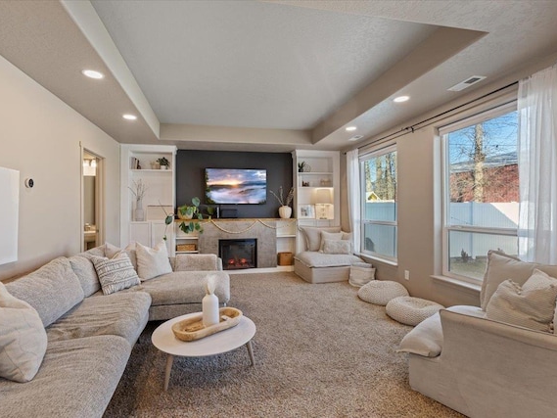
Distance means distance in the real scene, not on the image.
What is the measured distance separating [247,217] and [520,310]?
15.2 feet

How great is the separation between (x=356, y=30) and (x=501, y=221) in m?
2.27

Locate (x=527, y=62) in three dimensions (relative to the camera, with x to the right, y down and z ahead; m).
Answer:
(2.02, -1.19, 2.37)

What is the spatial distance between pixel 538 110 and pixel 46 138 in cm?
431

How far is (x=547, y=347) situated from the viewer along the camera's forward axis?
1.37 meters

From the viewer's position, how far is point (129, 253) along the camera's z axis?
3.31m

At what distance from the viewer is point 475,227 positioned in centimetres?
315

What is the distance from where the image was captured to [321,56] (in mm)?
2697

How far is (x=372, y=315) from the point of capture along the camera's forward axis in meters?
3.35

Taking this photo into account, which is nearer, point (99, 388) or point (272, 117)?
point (99, 388)

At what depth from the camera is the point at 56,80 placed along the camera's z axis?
2.47 metres

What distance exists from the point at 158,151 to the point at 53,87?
263 cm

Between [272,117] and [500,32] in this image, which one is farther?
[272,117]

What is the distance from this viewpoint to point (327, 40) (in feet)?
8.00

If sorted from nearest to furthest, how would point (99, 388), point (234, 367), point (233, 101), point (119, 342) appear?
point (99, 388), point (119, 342), point (234, 367), point (233, 101)

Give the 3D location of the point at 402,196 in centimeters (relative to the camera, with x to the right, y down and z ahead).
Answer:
(175, -18, 406)

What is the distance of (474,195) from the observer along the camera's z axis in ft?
10.4

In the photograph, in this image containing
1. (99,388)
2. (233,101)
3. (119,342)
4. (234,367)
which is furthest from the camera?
(233,101)

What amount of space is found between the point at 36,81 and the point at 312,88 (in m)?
2.77

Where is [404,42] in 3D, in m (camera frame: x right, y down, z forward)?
(1.09, -1.44, 2.50)

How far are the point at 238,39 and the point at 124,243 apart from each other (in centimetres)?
411

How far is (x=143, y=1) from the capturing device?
1933 mm

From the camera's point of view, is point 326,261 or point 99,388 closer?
point 99,388
